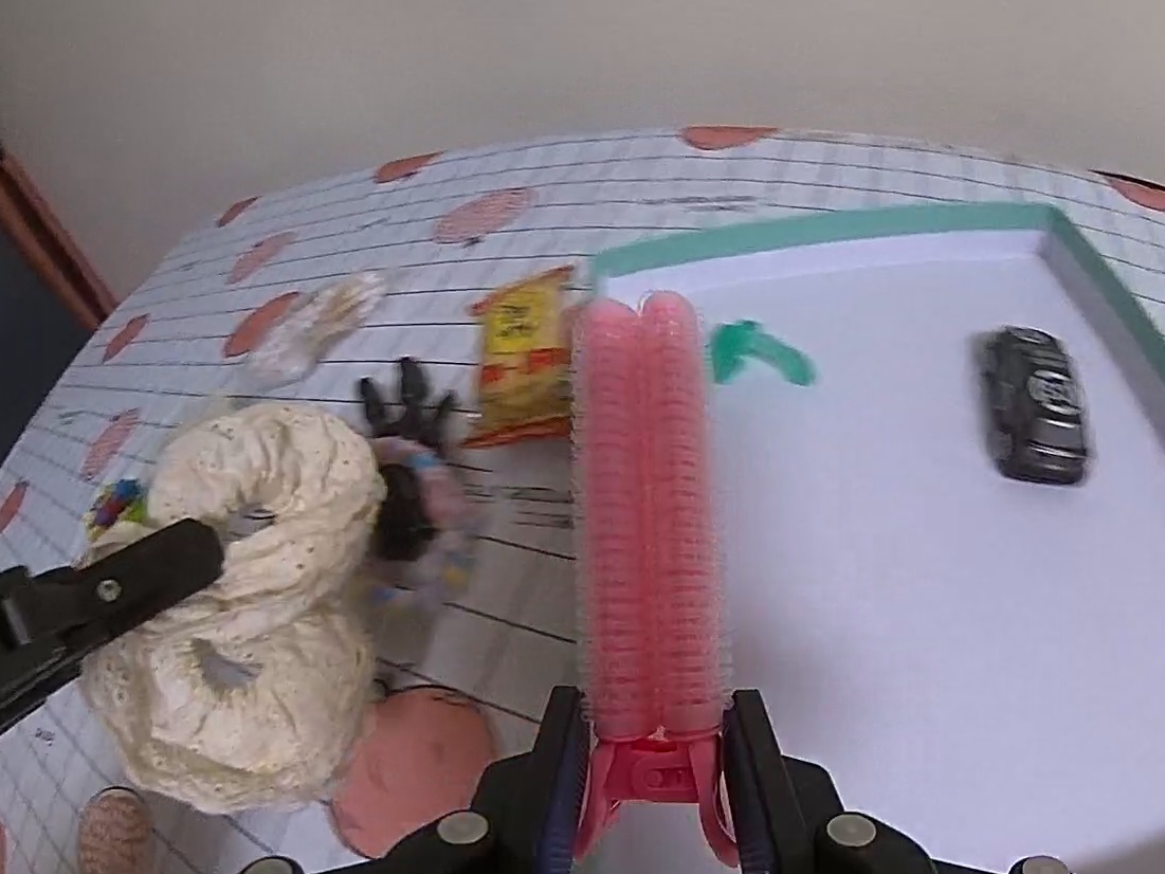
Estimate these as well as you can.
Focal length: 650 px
For the long pink bristled hair roller at 644,510 to get to the small black toy car at 1033,402, it must be dragged across the image to the right.
Pushing the long pink bristled hair roller at 644,510 to the small black toy car at 1033,402 moves it, in depth from the camera, farther
